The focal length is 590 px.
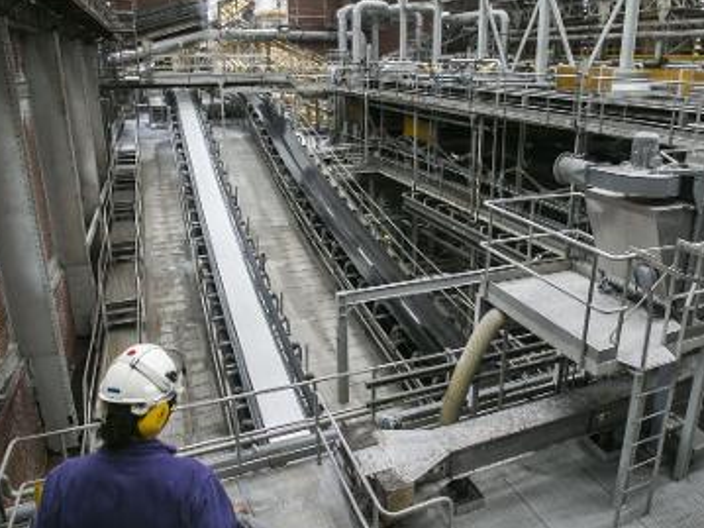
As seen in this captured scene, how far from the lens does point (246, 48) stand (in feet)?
109

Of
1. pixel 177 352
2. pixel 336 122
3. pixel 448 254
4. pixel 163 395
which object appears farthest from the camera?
pixel 336 122

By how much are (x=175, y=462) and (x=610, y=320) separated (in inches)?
147

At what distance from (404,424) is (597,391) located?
1830mm

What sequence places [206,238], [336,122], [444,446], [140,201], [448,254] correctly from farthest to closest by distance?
1. [336,122]
2. [448,254]
3. [140,201]
4. [206,238]
5. [444,446]

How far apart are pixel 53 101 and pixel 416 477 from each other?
10.2m

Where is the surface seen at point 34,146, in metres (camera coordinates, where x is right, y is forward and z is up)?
(-5.28, 10.20, 2.00)

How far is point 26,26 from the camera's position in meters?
9.48

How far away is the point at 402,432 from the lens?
4847 millimetres

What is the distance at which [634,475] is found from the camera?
519cm

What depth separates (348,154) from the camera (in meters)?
20.9

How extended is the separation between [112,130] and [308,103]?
9337 mm

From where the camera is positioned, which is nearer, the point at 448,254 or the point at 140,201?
the point at 140,201

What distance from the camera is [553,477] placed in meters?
5.21

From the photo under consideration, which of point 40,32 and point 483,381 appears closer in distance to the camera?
point 483,381

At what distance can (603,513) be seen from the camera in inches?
190

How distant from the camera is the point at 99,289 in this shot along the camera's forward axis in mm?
11941

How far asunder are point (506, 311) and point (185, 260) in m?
9.63

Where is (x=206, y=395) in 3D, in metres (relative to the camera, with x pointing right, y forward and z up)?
(-2.18, 9.35, -1.98)

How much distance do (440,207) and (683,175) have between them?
1328 centimetres

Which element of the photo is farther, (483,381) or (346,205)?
(346,205)

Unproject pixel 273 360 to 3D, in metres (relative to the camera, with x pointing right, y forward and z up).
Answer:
(-1.08, 8.52, -1.34)

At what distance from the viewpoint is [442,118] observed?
55.8 ft
